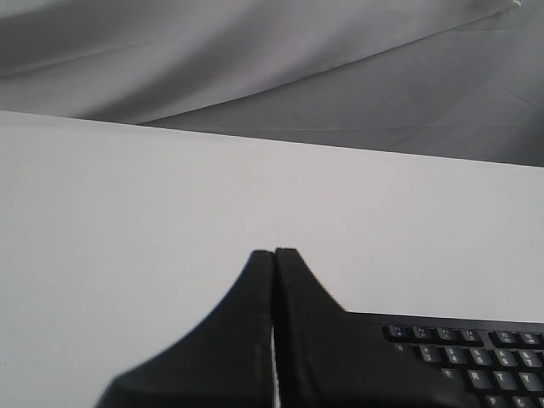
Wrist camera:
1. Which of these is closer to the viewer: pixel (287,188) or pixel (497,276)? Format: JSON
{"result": "pixel (497,276)"}
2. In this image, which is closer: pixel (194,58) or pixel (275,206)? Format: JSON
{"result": "pixel (275,206)"}
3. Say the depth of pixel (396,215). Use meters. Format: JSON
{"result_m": 0.492}
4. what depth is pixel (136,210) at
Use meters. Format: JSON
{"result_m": 0.463}
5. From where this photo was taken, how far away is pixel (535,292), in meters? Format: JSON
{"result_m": 0.403}
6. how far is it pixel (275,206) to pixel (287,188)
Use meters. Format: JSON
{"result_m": 0.043}
